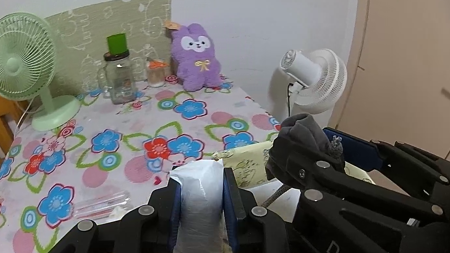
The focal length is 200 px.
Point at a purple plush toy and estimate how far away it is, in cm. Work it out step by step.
Location: (193, 46)
Endpoints: (177, 61), (214, 52)
Size in pixels = √((214 − 177)² + (61 − 52)²) = 38 px
Actual size ≈ 11.6 cm
Distance from the camera = focal length × actual size ÷ size in pixels = 200 × 11.6 ÷ 38 = 61.1 cm
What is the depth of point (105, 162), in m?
0.351
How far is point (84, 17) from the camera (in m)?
0.475
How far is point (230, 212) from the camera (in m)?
0.082
